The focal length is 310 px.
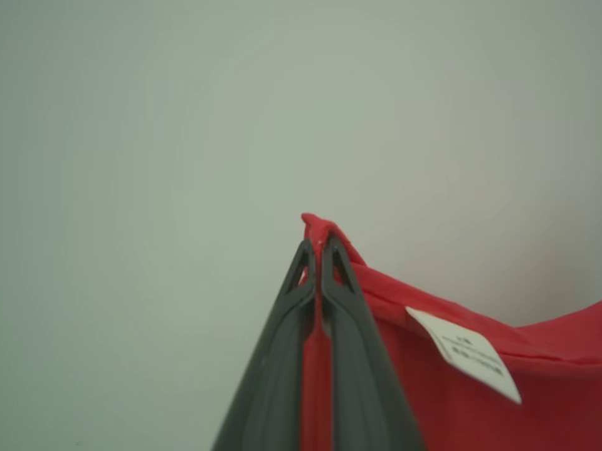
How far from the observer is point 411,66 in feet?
1.140

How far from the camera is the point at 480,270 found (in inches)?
17.86

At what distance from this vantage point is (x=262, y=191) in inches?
14.40

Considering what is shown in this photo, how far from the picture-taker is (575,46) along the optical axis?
0.405 metres

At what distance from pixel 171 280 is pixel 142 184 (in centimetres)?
10.1

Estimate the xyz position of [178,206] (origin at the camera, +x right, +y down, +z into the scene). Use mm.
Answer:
(-124, -19, 312)

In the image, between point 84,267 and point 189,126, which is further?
point 189,126

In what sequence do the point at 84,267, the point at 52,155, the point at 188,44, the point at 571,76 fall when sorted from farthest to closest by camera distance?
the point at 571,76 > the point at 188,44 > the point at 52,155 > the point at 84,267

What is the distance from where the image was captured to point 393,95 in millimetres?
353

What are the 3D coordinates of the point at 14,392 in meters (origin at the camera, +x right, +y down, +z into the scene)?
(-0.267, 0.156, 0.283)

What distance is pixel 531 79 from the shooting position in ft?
1.310

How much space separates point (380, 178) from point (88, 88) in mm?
353

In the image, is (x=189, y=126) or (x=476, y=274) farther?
(x=476, y=274)

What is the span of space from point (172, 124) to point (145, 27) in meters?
0.116

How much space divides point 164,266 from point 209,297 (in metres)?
0.060

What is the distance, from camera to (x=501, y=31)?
38.9 cm

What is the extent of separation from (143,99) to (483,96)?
0.413 metres

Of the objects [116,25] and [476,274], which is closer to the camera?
[116,25]

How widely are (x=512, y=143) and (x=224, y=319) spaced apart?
1.455 ft

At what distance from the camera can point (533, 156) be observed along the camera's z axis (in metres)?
0.424

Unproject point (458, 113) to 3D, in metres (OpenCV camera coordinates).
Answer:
(0.198, -0.141, 0.375)

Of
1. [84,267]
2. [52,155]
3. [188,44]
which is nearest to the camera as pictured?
[84,267]

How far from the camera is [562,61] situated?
406 millimetres
